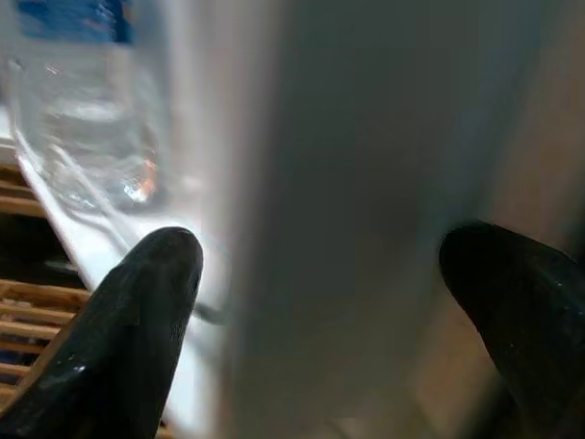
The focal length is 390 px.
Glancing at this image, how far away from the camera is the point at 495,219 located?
0.307ft

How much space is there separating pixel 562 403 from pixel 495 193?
4.7cm

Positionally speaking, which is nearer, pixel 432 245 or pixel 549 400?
pixel 549 400

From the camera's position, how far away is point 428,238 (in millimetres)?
96

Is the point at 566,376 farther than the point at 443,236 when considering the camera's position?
No

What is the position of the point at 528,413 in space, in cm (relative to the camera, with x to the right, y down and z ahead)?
(4.4, 3.6, 7.2)

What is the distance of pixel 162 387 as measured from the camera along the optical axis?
7.4 cm

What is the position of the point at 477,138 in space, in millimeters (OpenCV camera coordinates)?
(42, -18, 87)

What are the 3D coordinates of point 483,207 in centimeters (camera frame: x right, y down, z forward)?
(4.7, -0.3, 9.4)

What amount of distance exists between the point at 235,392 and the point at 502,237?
7.6 centimetres

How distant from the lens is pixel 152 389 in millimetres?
70

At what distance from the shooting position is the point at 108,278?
0.069 meters

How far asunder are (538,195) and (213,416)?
4.03 inches

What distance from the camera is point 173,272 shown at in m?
0.080

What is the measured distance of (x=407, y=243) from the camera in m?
0.096

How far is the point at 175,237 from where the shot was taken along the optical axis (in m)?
0.086

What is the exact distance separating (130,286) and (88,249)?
145mm

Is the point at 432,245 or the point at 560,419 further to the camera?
the point at 432,245

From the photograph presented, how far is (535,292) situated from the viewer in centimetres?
6.8
